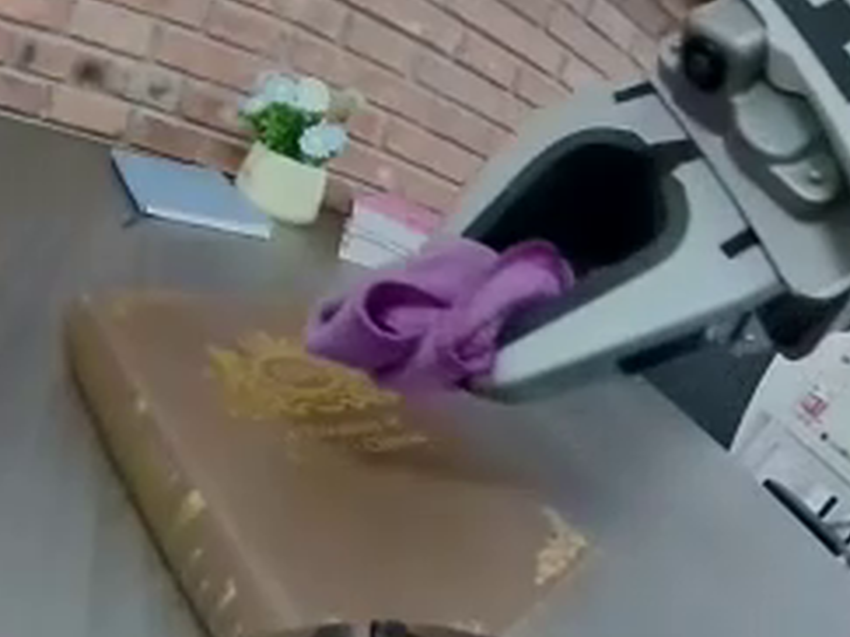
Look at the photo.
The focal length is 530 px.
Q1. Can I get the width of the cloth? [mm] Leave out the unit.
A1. 46

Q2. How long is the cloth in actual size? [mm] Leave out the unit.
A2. 80

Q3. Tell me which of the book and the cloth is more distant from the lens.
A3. book

